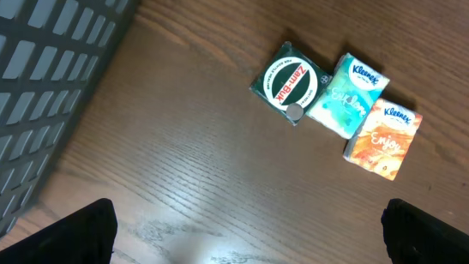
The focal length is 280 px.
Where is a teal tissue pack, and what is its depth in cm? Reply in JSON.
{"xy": [340, 109], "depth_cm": 28.0}
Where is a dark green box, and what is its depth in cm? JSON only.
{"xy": [291, 83], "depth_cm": 28.5}
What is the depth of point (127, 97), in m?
0.313
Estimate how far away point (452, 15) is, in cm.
30.2
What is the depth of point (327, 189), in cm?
31.6
